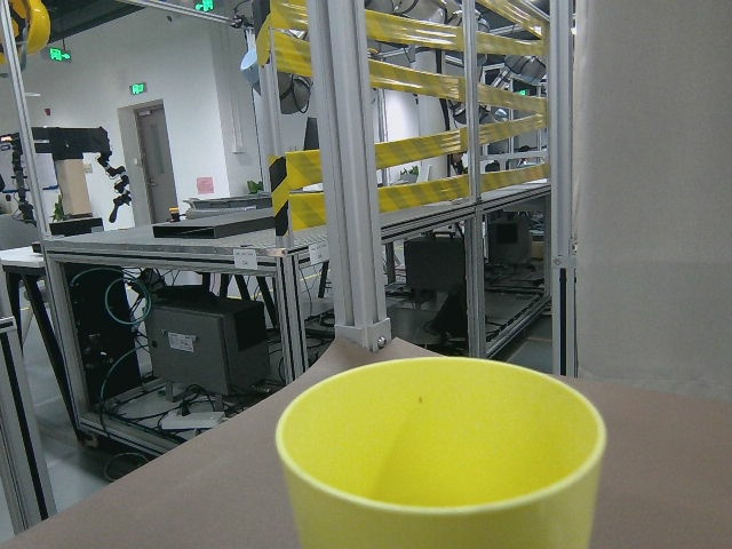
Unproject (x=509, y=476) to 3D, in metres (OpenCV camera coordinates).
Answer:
(0.042, 0.059, 0.157)

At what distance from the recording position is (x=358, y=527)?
0.10 m

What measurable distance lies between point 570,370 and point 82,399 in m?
1.80

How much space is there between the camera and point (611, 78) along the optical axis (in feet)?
2.64

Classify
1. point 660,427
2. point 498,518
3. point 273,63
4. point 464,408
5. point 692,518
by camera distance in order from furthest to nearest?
point 273,63 > point 660,427 > point 692,518 > point 464,408 > point 498,518

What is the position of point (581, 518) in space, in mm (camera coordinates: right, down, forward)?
(43, 48, 105)

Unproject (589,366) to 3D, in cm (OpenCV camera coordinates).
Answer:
(36.7, 14.8, 87.1)

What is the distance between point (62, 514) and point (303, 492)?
20.7 centimetres

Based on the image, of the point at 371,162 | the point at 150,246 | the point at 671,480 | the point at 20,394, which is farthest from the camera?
the point at 150,246

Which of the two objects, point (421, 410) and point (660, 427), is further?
point (660, 427)

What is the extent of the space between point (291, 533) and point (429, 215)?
5.397 feet

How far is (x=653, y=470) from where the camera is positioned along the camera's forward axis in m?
0.26

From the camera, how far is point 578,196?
0.85 metres

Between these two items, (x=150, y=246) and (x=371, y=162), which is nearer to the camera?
(x=371, y=162)

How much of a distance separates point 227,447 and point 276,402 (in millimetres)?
56

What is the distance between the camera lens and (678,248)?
0.81 metres

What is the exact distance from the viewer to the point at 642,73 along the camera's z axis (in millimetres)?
795

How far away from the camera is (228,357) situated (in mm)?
1827

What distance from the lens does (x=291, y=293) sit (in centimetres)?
127.2

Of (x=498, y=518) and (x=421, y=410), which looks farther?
(x=421, y=410)

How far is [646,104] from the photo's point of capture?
80.0 cm

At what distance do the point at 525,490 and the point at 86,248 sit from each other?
6.059 feet

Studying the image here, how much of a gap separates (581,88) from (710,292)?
1.205 ft
